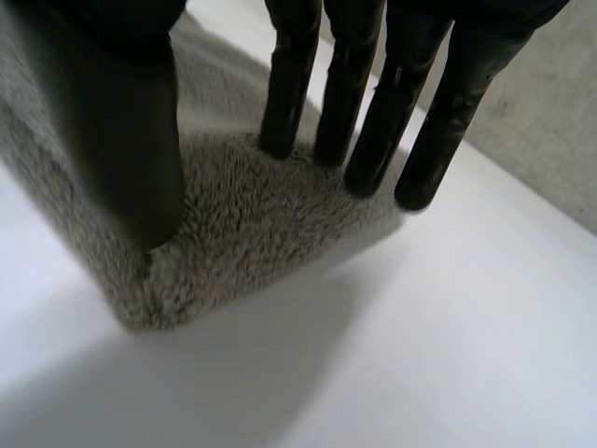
- please estimate depth for the point at (525, 219)
- 0.444 m
- Estimate the camera's range to the point at (90, 402).
- 0.141 m
- how far apart the point at (90, 402) and the point at (479, 274)
- 0.260 m
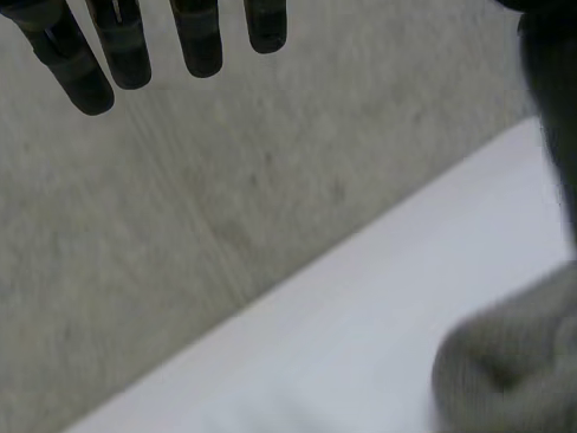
- please estimate depth for the point at (326, 231)
- 0.707 m
- Estimate the camera's range to the point at (315, 28).
- 0.708 m
- how far apart the point at (315, 28) and the point at (283, 396)
- 0.540 m
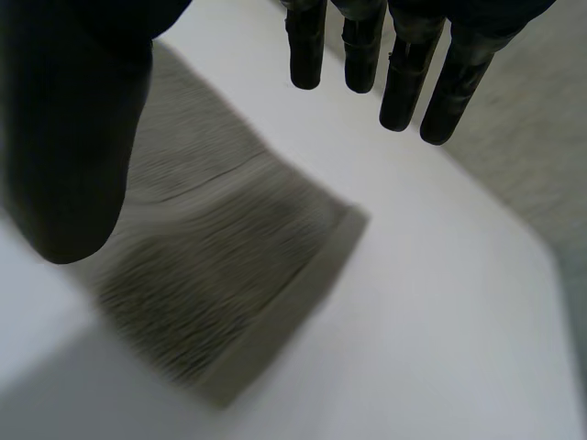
- please estimate depth for the point at (137, 377)
- 0.159 m
- Estimate the camera's range to the point at (578, 258).
- 0.578 m
- how far apart the point at (479, 128) and the point at (544, 22)
- 0.157 m
